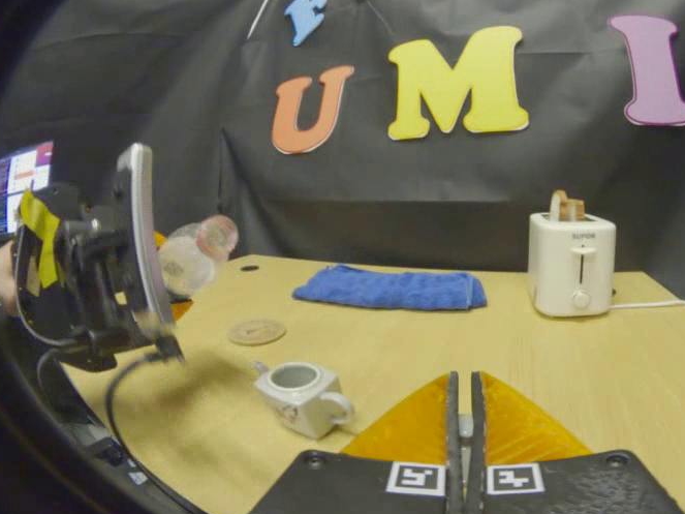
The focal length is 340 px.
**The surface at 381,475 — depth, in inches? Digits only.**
2.7

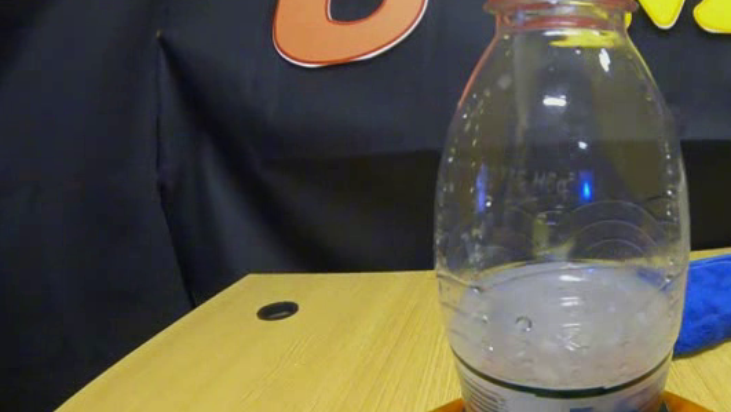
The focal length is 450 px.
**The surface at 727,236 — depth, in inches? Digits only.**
15.8

